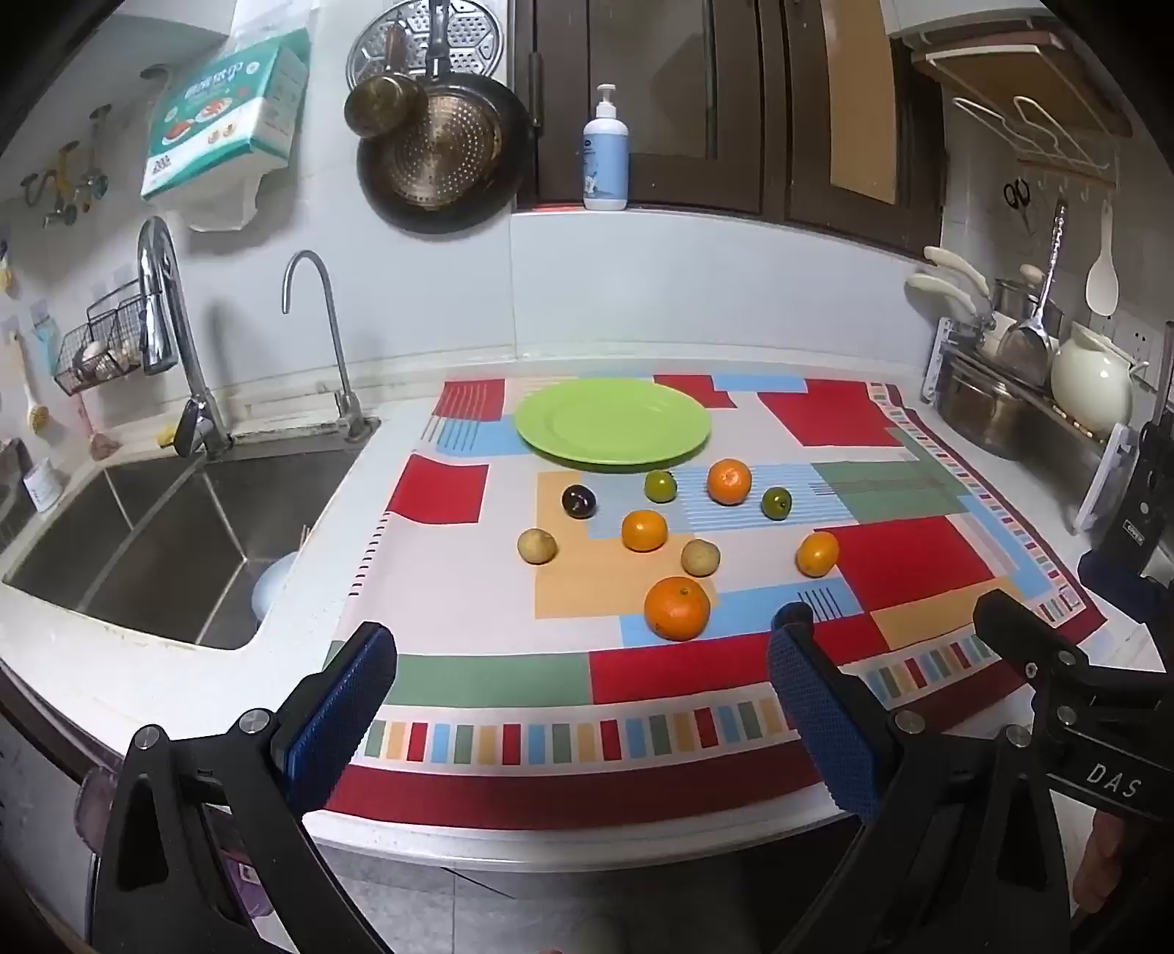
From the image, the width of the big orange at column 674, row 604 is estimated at 4 cm.
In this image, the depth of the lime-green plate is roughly 51 cm.
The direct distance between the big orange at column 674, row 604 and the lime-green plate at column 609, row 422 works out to 29 cm.
